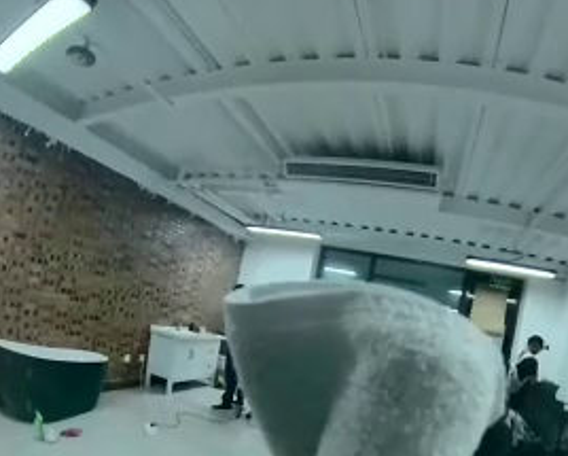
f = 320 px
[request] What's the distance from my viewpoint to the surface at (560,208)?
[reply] 257.6 centimeters.
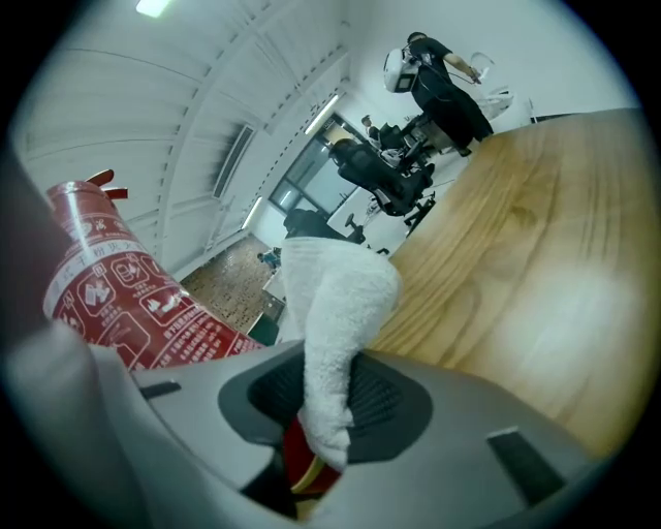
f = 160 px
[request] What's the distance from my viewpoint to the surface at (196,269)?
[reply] 320.5 centimeters.
